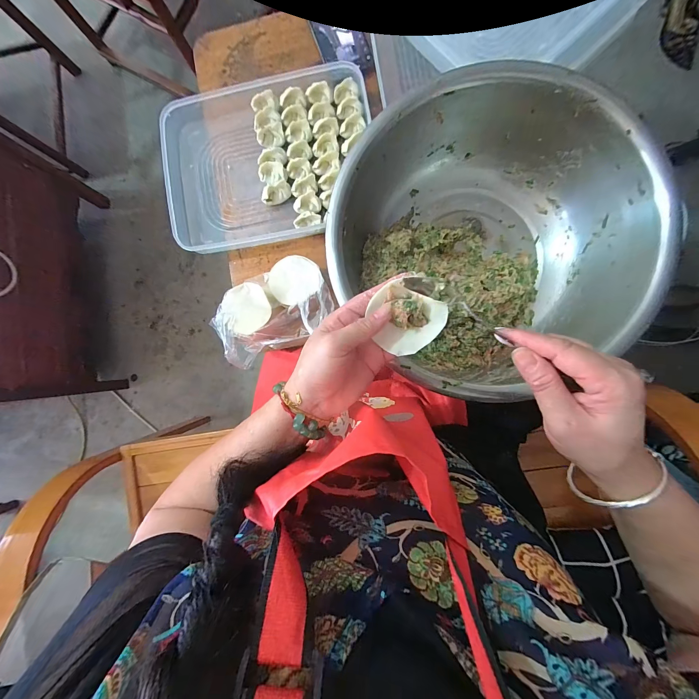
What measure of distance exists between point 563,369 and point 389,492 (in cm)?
16.0

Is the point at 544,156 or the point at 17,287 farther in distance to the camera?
the point at 17,287

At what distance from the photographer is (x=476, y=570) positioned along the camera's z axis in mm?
198

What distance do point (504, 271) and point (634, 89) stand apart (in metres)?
1.312

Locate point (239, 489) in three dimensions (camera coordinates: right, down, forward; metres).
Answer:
(-0.083, 0.106, 0.227)

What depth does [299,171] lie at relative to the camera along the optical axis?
19.33 inches

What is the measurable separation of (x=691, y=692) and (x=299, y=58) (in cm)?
80.8

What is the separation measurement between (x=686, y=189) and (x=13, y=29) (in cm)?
241.4

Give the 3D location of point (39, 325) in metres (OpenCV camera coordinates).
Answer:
(-0.827, -0.064, 0.804)

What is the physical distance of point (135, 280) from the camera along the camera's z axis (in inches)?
43.24

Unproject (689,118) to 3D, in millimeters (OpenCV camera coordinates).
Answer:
(1159, -788, 1026)

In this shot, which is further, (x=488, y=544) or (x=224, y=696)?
(x=488, y=544)

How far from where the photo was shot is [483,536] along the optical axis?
0.223 m

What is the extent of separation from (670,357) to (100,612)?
150.3cm

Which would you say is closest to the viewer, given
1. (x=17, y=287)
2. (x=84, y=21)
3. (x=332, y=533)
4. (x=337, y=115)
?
(x=332, y=533)

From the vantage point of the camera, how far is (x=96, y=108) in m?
1.183

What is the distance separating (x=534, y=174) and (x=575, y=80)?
112 mm

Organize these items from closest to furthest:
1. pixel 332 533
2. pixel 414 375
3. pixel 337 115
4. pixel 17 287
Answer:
pixel 332 533 → pixel 414 375 → pixel 337 115 → pixel 17 287

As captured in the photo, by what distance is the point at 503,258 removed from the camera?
46.4cm

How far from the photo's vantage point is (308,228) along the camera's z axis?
1.596ft

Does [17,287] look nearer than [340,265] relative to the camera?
No

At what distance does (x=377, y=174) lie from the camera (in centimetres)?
40.9

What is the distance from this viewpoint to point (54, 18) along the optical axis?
3.275 feet
